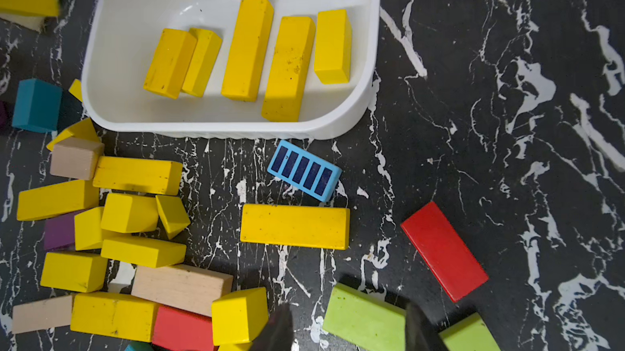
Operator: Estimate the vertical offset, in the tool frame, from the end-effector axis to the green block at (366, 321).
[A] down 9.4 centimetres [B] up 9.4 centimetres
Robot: [A] down 9.4 centimetres
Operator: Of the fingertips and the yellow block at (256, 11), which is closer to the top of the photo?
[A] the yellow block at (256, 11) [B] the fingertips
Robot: [A] the yellow block at (256, 11)
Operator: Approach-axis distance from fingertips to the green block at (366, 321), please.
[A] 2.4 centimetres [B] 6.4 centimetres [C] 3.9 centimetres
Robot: [B] 6.4 centimetres
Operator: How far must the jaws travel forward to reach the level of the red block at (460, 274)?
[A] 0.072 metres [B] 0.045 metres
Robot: [A] 0.072 metres
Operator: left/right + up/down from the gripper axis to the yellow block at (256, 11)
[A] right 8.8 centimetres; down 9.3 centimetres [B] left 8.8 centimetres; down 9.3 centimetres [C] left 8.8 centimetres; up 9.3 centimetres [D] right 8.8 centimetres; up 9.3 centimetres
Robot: [C] left 8.8 centimetres; up 9.3 centimetres
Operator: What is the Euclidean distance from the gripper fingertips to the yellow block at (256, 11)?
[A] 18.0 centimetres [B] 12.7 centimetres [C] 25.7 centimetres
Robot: [C] 25.7 centimetres
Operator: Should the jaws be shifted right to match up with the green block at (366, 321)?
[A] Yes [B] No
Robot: [A] Yes
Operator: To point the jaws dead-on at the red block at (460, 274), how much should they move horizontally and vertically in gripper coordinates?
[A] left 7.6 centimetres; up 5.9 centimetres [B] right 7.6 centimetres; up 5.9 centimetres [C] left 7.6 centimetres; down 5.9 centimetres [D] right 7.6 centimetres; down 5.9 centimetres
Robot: [D] right 7.6 centimetres; down 5.9 centimetres
